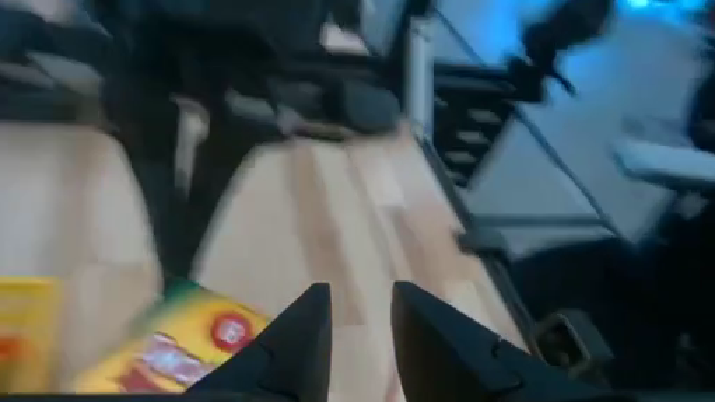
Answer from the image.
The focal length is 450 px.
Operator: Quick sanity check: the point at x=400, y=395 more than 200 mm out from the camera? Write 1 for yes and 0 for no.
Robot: 1
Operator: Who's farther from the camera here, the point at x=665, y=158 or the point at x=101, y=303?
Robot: point at x=665, y=158
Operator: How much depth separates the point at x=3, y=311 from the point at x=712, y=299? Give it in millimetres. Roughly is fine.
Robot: 423
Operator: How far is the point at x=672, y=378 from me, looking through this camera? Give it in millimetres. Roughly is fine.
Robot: 670
